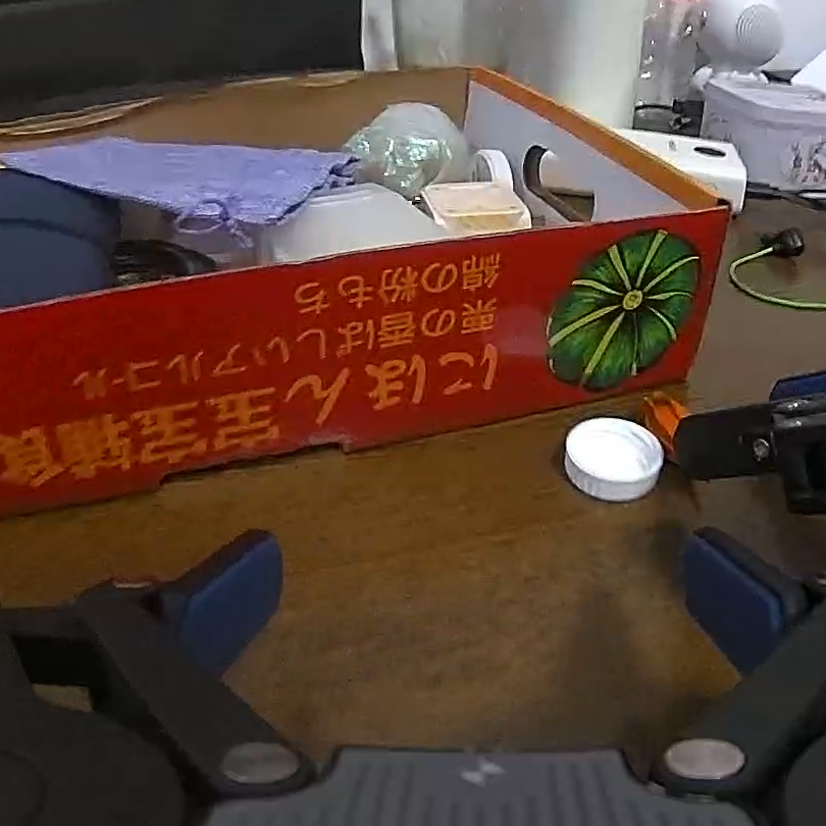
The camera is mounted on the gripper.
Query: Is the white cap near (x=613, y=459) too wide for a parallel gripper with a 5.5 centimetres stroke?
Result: nope
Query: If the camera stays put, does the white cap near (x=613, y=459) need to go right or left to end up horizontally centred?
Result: left
